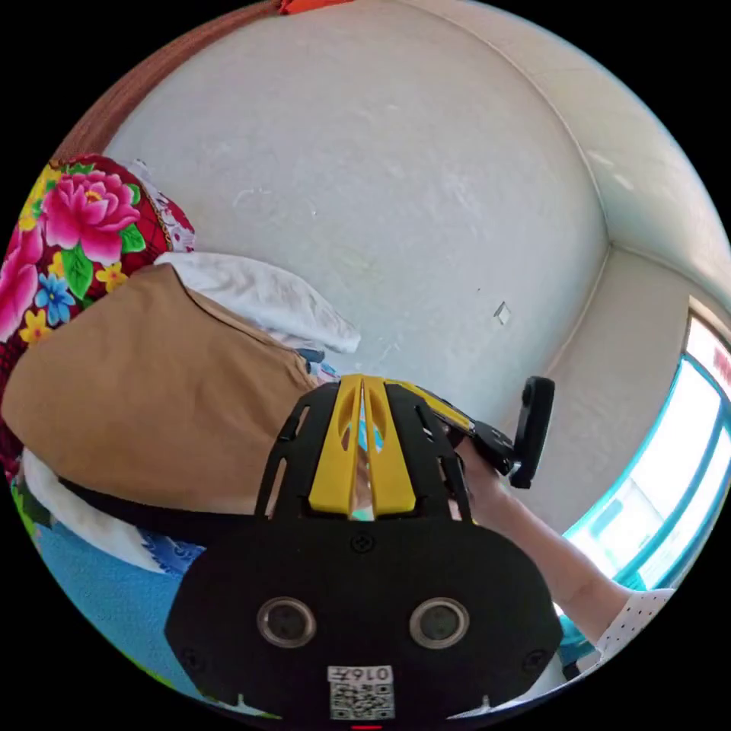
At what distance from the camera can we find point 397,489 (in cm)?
6.5

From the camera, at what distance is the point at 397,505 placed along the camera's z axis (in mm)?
60

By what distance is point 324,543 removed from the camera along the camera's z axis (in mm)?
45

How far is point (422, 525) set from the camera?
0.049 meters

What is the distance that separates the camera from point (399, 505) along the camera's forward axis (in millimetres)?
60

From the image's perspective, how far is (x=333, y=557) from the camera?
4.2 centimetres

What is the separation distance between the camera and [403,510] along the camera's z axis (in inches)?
2.34

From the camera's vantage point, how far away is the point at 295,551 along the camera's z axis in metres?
0.042
